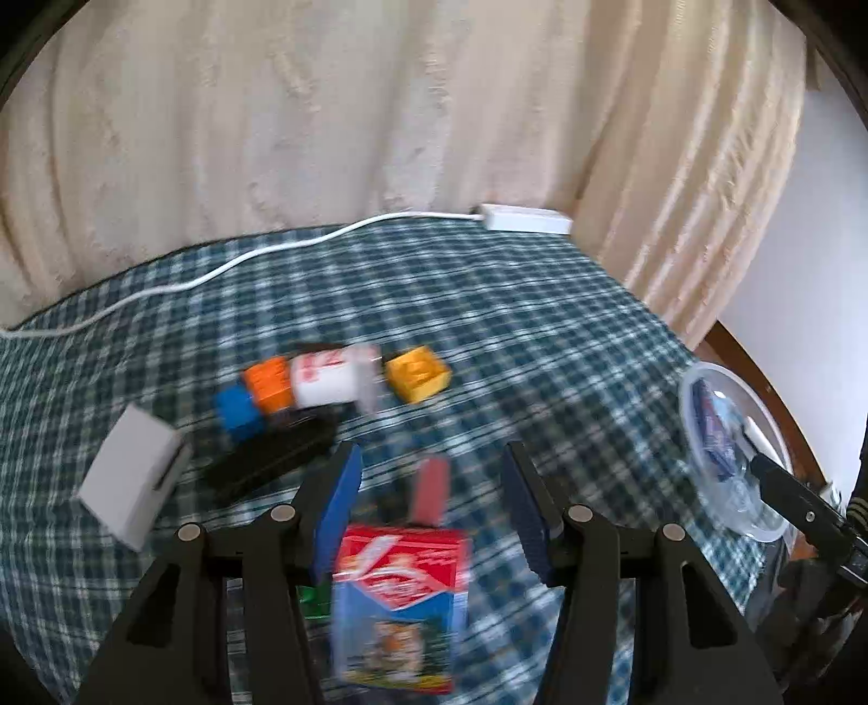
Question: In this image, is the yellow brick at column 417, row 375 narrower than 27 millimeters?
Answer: No

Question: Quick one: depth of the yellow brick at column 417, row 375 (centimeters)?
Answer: ~23.5 centimeters

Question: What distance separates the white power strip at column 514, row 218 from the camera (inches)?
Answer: ~18.6 inches

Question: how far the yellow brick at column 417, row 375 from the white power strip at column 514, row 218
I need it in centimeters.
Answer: ~36.2 centimeters

